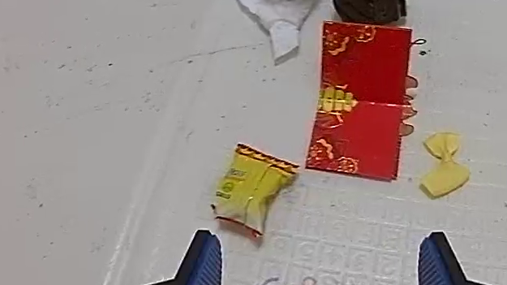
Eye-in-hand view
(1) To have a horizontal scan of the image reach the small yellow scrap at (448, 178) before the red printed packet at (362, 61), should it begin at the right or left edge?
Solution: Right
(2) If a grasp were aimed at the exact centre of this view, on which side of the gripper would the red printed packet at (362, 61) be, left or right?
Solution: Right
